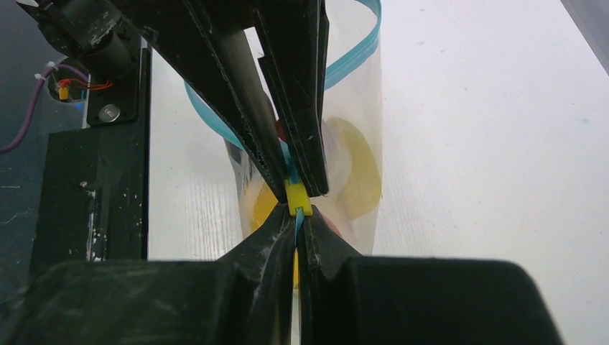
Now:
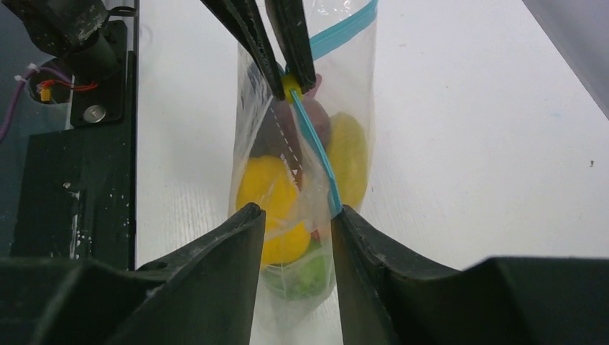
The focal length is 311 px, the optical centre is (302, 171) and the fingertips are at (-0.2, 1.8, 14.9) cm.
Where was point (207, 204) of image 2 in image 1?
[217, 206]
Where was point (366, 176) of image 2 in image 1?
[378, 183]
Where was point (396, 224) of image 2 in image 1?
[404, 232]
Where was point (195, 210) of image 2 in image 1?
[205, 212]
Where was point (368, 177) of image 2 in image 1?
[380, 184]
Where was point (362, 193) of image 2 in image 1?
[373, 202]
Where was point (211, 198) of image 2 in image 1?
[220, 201]
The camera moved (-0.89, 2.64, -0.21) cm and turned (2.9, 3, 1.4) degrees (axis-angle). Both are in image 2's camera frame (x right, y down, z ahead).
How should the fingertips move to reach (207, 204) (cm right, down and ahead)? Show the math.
In image 1: (217, 206)
Lens distortion: small
With the camera's turn undone = (217, 206) rotated by (-2.9, -3, -1.4) degrees = (200, 225)
Shift in y = 225 - 204 = 21 px
Pixels from centre = 225 - 171 = 54 px
Depth = (focal length * move down - pixels from centre * move ahead) / shift = (311 * 2.64 - 54 * (-0.21)) / 21 = (821.04 - (-11.34)) / 21 = 832.38 / 21 = 39.6 cm
Right of the camera = (x - centre x) * depth / focal length = (207 - 302) * 39.6 / 311 = -12.1 cm
Down from the camera = (y - centre y) * depth / focal length = (204 - 171) * 39.6 / 311 = 4.2 cm
From the fingertips = (right, down, depth) - fingertips = (-12.1, 4.2, 39.6) - (-0.2, 1.8, 14.9) = (-11.9, 2.4, 24.7) cm
Between the fingers? no
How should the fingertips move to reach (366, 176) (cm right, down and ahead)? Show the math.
In image 1: (378, 183)
Lens distortion: small
With the camera's turn undone = (378, 183) rotated by (-2.9, -3, -1.4) degrees = (362, 197)
Shift in y = 197 - 176 = 21 px
Pixels from centre = 197 - 171 = 26 px
Depth = (focal length * move down - pixels from centre * move ahead) / shift = (311 * 2.64 - 26 * (-0.21)) / 21 = (821.04 - (-5.46)) / 21 = 826.5 / 21 = 39.4 cm
Right of the camera = (x - centre x) * depth / focal length = (366 - 302) * 39.4 / 311 = 8.1 cm
Down from the camera = (y - centre y) * depth / focal length = (176 - 171) * 39.4 / 311 = 0.6 cm
From the fingertips = (right, down, depth) - fingertips = (8.1, 0.6, 39.4) - (-0.2, 1.8, 14.9) = (8.3, -1.2, 24.5) cm
Between the fingers? no
